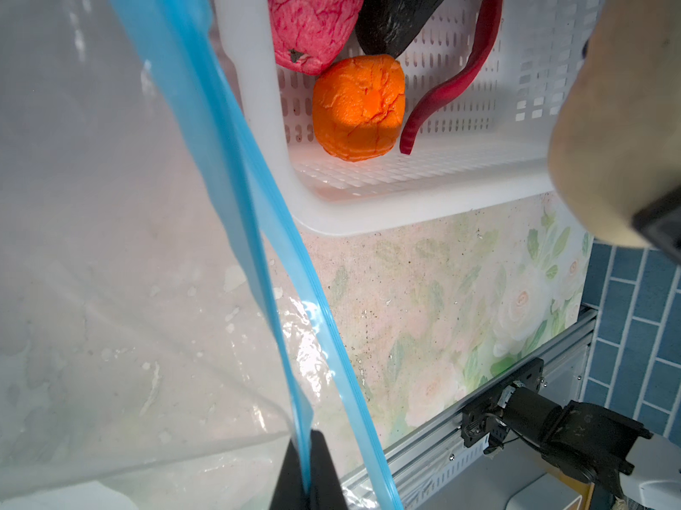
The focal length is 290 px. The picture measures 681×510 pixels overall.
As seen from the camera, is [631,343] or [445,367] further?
[631,343]

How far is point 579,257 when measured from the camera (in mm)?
549

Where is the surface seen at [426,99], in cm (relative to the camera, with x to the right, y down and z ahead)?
(6.6, -11.6, 25.2)

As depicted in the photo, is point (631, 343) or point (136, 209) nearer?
point (136, 209)

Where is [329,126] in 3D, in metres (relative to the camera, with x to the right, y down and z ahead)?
(-0.008, -0.070, 0.175)

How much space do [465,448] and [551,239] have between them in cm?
32.5

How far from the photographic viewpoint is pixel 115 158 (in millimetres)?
155

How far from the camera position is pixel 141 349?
17.6cm

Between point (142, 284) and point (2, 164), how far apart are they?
8.6cm

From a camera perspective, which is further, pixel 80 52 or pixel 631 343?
pixel 631 343

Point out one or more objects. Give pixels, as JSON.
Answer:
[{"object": "zipper", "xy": [243, 220]}]

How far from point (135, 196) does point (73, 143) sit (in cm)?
3.7

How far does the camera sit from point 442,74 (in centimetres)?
28.7

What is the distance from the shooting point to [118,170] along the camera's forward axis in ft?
0.513

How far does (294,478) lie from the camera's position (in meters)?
0.067

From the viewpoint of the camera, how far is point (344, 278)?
265 mm

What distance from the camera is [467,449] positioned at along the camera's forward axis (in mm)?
461

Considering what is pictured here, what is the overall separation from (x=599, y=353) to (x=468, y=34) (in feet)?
2.227
